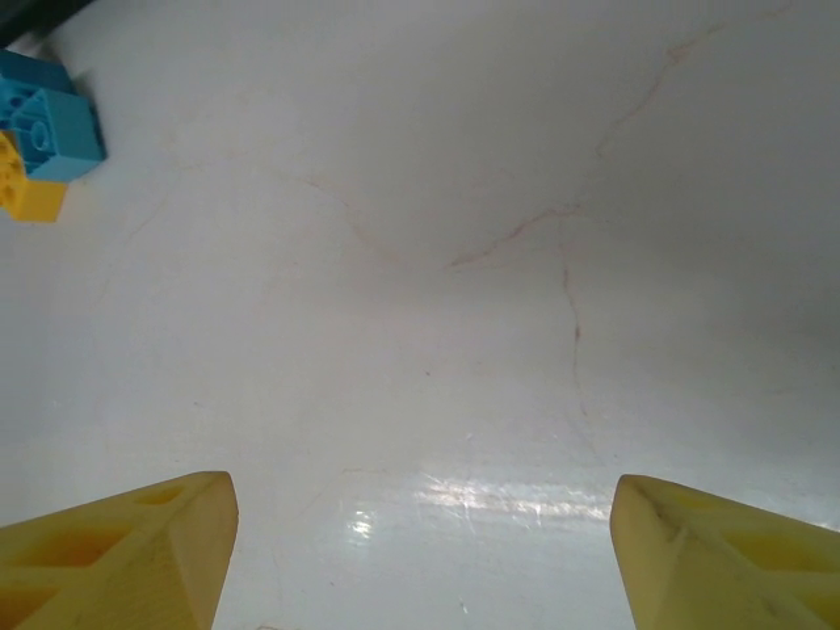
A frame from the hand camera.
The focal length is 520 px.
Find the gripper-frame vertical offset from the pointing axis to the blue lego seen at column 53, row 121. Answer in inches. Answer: The gripper should go 1.9 inches up.
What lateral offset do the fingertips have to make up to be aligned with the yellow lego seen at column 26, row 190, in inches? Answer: Looks like 7.7 inches left.
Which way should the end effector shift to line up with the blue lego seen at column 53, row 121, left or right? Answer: Left, judging by the image.
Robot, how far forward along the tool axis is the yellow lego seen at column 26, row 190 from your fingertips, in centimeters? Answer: Looks like 18.2 centimeters.
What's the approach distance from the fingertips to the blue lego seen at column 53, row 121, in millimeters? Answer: 171 millimeters from the fingertips.
